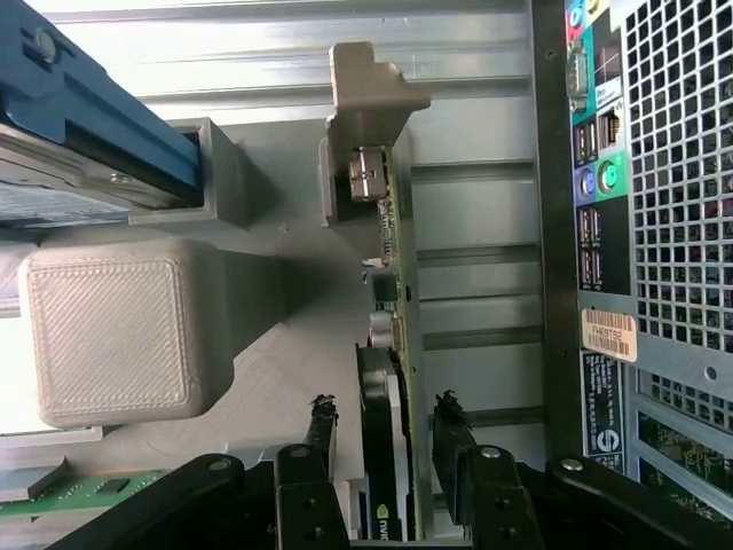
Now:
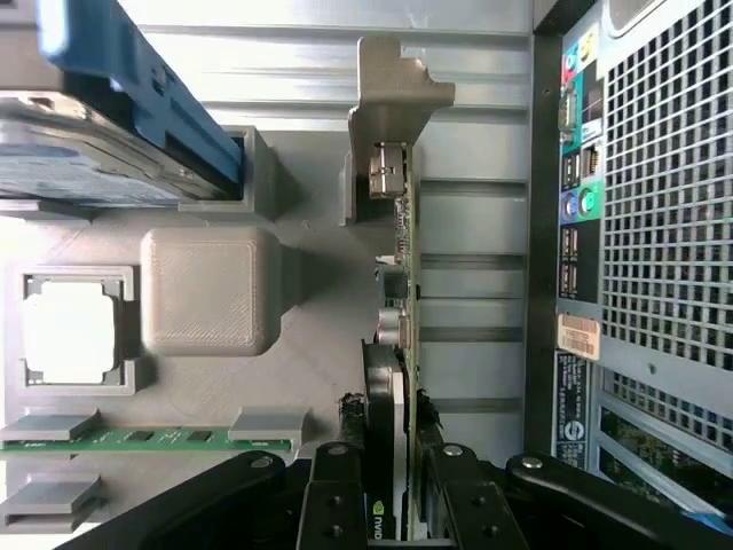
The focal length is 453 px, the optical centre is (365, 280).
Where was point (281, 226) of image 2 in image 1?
[254, 232]
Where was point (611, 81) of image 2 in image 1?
[630, 30]
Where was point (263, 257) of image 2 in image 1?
[192, 282]
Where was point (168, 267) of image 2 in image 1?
[56, 308]
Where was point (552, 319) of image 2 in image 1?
[574, 315]
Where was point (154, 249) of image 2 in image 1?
[33, 283]
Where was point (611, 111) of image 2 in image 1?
[632, 66]
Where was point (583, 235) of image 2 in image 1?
[606, 216]
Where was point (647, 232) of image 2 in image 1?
[692, 205]
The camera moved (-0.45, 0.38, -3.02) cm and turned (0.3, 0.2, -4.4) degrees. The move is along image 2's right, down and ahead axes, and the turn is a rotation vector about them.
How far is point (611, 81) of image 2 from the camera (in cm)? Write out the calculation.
In image 1: (630, 30)
Lens distortion: small
With the camera's turn undone = (630, 30) rotated by (-0.3, -0.2, 4.4) degrees = (645, 54)
Disparity in x = 645 - 611 = 34 px
Pixels from centre = 645 - 365 = 280 px
Depth = (focal length * move right - pixels from centre * move ahead) / disparity = (453 * (-0.45) - 280 * (-3.02)) / 34 = (-203.85 - (-845.6)) / 34 = 641.75 / 34 = 18.9 cm
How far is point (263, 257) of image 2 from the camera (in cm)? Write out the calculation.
In image 1: (192, 282)
Lens distortion: small
With the camera's turn undone = (192, 282) rotated by (-0.3, -0.2, 4.4) degrees = (190, 271)
Disparity in x = 190 - 263 = -73 px
Pixels from centre = 190 - 365 = -175 px
Depth = (focal length * move right - pixels from centre * move ahead) / disparity = (453 * (-0.45) - (-175) * (-3.02)) / (-73) = (-203.85 - 528.5) / (-73) = -732.35 / (-73) = 10.0 cm
